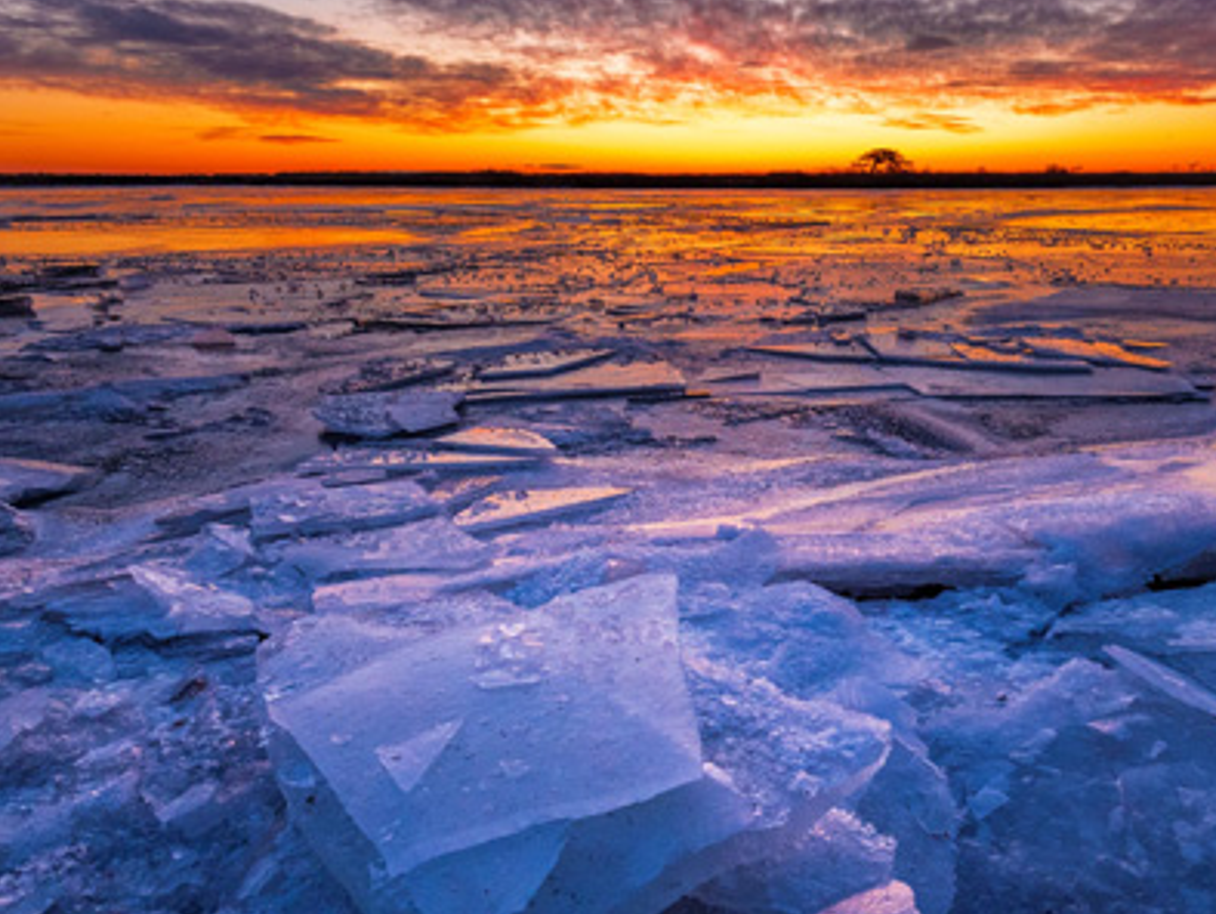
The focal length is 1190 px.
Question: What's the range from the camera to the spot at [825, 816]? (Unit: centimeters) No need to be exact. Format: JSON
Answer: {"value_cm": 79}

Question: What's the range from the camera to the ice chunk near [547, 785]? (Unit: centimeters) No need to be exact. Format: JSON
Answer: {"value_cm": 73}

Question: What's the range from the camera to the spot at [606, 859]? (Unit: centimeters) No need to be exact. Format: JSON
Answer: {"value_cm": 73}

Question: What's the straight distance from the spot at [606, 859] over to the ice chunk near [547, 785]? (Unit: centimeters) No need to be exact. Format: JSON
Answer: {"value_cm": 6}

